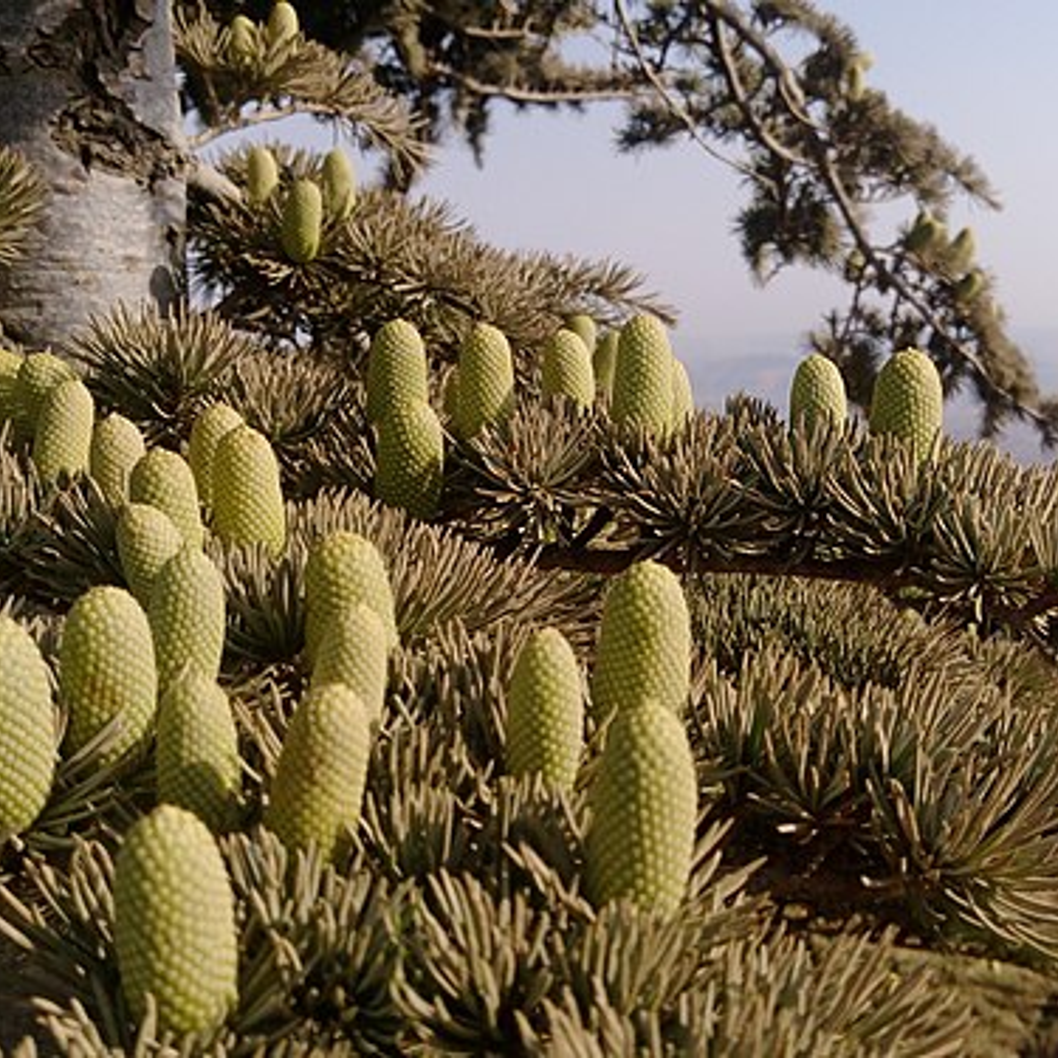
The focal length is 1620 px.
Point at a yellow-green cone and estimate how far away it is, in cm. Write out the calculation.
Position in the image: (176, 921)
Endpoints: (162, 805), (187, 1031)
Span in pixels = sqrt((187 - 162)^2 + (1031 - 805)^2) = 227 px
Real span: about 4.8 cm
Depth = focal length * real span / span in pixels = 1620 * 4.8 / 227 = 34.3 cm
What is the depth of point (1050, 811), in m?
0.454
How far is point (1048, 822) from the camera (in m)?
0.452
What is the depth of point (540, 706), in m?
0.429
